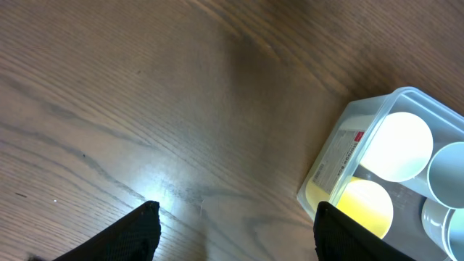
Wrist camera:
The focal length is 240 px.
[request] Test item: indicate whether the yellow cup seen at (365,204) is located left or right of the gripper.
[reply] Right.
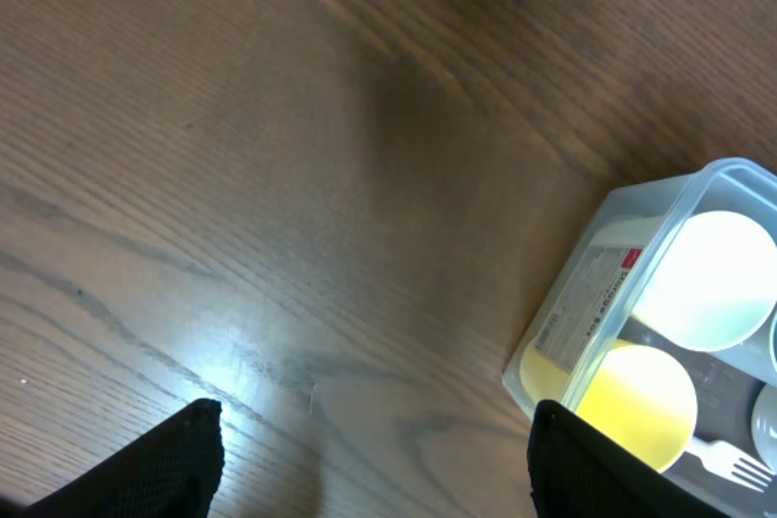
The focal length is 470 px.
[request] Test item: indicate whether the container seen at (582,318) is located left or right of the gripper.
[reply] Right.
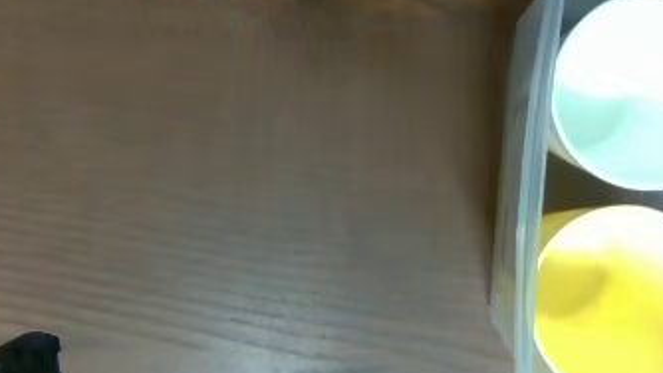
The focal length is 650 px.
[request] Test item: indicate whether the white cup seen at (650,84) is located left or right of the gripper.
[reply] Right.
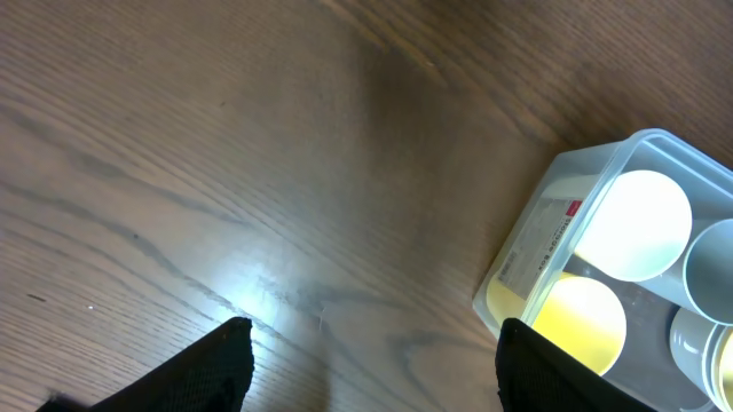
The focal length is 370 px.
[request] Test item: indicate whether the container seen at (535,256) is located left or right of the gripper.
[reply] Right.
